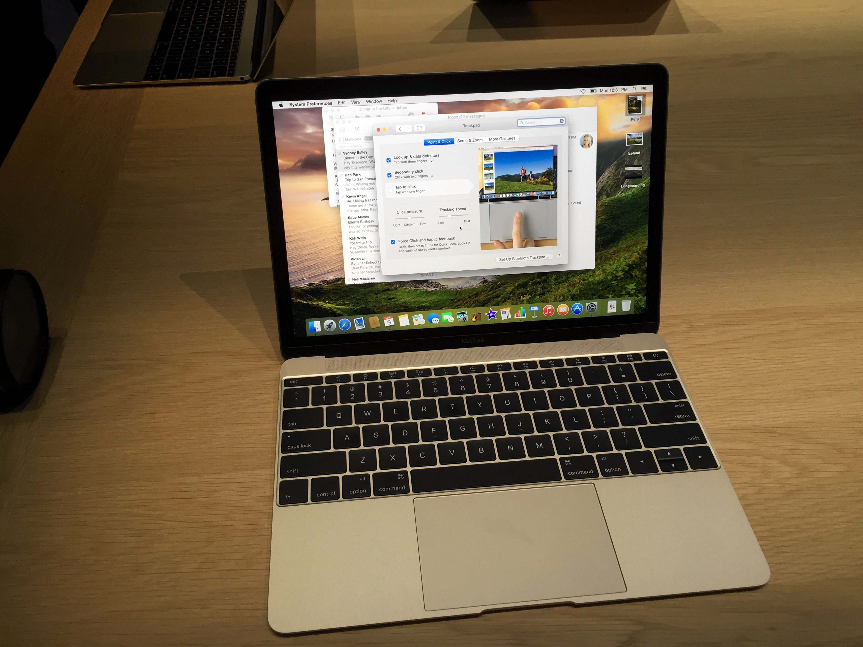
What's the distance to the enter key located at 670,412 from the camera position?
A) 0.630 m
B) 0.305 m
A
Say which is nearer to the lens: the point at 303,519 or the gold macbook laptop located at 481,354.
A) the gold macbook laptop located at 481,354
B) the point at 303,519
B
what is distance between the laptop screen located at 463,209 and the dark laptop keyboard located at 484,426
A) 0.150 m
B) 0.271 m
A
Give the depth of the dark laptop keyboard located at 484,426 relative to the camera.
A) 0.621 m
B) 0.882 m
A
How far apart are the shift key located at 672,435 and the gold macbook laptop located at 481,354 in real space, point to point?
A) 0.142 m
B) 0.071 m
A
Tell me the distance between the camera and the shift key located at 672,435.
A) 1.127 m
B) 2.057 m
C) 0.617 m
C
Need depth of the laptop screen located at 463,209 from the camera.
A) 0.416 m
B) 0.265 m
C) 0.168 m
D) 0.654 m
D
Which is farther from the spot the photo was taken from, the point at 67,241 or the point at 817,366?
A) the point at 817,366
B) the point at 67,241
B
